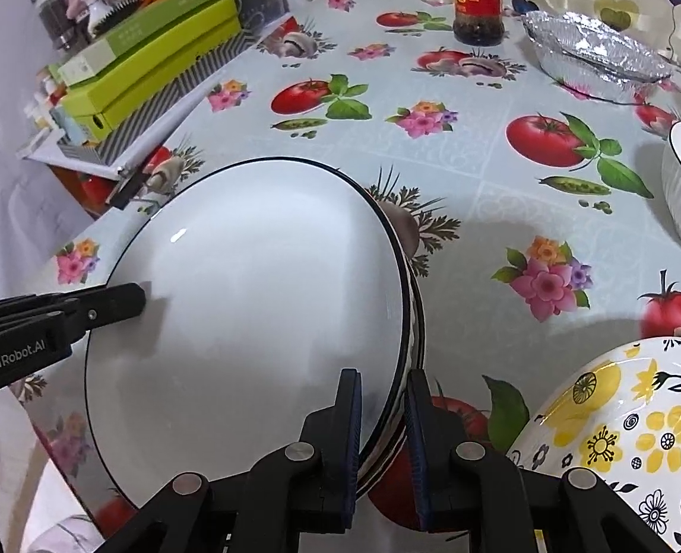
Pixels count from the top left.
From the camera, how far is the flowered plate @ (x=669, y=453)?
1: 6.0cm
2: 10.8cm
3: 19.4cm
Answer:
2
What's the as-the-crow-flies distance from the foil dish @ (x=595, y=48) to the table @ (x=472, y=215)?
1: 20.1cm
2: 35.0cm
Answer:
2
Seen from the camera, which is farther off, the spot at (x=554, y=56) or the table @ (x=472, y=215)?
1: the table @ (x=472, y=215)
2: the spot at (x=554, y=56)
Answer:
2
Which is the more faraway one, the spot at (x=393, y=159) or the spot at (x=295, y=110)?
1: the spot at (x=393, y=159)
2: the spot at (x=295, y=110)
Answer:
2
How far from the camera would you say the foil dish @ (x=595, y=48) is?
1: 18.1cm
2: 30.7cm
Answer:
2
